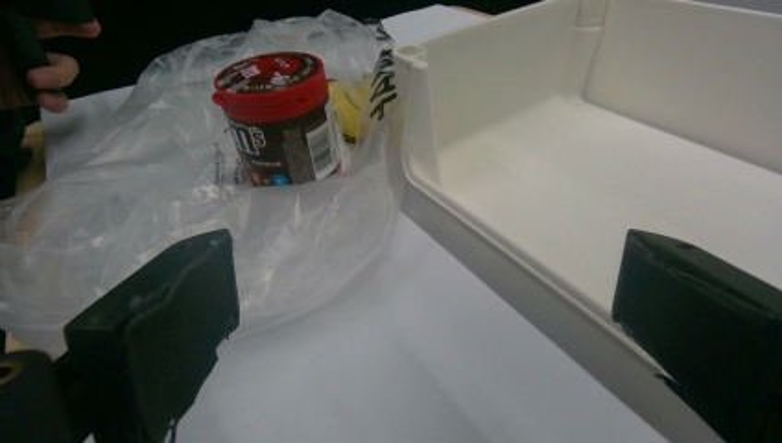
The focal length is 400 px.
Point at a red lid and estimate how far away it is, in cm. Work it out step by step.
Position in the image: (272, 85)
Endpoints: (212, 95), (325, 79)
Span in pixels = sqrt((325 - 212)^2 + (95 - 79)^2) = 114 px
Physical span: about 6.5 cm
Distance = focal length * physical span / span in pixels = 400 * 6.5 / 114 = 22.8 cm
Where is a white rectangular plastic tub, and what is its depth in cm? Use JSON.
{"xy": [592, 107], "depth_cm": 32.2}
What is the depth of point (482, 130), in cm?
30.0
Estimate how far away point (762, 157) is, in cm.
25.2
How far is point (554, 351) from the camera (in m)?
0.17
